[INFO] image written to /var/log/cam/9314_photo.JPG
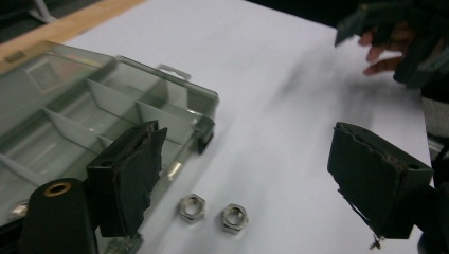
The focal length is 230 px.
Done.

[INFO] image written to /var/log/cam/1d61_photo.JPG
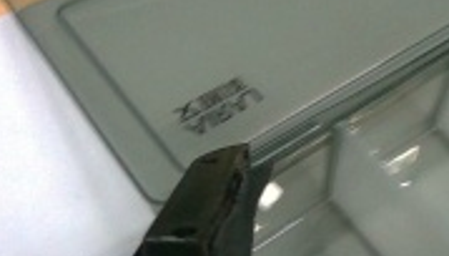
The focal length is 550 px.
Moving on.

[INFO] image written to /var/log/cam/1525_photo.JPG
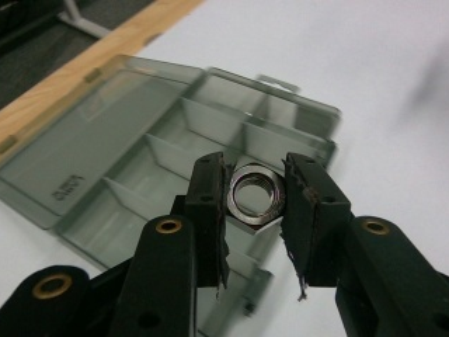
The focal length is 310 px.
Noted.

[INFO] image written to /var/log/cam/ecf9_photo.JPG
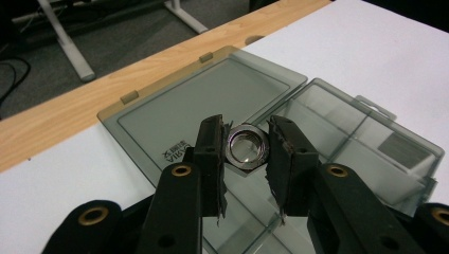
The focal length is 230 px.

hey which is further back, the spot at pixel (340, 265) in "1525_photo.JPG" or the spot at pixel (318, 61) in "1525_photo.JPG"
The spot at pixel (318, 61) in "1525_photo.JPG".
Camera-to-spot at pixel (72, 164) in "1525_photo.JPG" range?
10.8 inches.
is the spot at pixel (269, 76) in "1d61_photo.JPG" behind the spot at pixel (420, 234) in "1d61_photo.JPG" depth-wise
Yes.
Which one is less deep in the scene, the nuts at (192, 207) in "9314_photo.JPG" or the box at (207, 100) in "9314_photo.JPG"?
The nuts.
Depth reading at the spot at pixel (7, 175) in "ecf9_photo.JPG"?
8.3 inches.
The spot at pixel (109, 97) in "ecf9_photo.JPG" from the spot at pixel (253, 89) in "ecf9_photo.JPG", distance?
7.5 inches.
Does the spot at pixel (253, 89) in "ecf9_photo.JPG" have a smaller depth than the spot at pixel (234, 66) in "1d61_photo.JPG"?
No.
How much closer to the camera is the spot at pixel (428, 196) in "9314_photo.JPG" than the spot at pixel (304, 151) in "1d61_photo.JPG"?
3.6 inches.
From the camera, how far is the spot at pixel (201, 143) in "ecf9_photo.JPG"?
3.4 inches.
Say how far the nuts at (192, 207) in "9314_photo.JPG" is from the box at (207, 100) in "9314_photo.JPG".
4.2 inches.
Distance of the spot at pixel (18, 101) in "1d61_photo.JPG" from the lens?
8.3 inches.
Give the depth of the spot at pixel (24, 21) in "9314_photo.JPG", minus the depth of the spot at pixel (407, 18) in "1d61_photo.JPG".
50.3 inches.
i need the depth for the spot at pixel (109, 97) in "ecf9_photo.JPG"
12.0 inches.
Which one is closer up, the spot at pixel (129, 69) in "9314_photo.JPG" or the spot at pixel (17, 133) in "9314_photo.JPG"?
The spot at pixel (17, 133) in "9314_photo.JPG".
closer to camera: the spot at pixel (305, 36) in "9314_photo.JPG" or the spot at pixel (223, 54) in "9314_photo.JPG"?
The spot at pixel (223, 54) in "9314_photo.JPG".
